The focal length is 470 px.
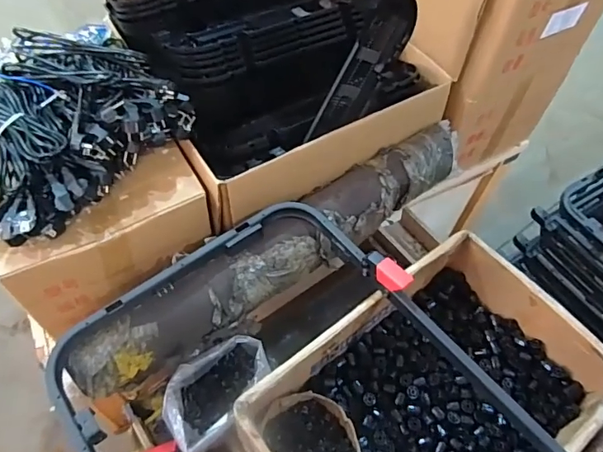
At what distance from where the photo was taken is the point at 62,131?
2.593 feet

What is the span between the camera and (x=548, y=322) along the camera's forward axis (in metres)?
0.820

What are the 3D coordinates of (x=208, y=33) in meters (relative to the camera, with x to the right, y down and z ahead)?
(-0.182, -0.374, 0.919)

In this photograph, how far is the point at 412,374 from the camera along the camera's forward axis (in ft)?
2.786

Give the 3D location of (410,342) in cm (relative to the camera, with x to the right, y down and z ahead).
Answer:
(20.3, 21.8, 88.8)

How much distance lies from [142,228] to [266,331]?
16.36 inches

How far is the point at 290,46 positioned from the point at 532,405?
782mm

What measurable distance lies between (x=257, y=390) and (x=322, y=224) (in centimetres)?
29.0

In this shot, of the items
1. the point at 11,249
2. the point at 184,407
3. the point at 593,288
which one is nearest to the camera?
the point at 11,249

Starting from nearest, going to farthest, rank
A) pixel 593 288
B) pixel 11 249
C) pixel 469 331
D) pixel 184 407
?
pixel 11 249
pixel 184 407
pixel 469 331
pixel 593 288

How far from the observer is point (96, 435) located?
2.006 feet

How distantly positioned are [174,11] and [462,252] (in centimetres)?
72.9

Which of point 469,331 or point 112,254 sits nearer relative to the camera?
point 112,254

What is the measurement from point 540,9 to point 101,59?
817mm

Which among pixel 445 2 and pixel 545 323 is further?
pixel 445 2

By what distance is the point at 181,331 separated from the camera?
764 millimetres

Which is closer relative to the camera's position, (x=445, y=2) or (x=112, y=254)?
(x=112, y=254)

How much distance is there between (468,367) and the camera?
0.681 m

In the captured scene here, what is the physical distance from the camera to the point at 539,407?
0.797 metres

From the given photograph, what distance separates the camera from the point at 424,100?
95.2 cm

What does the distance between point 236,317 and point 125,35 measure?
2.130ft

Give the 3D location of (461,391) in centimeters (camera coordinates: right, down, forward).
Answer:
(27.7, 28.7, 82.7)

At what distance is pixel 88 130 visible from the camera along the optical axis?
2.446 ft
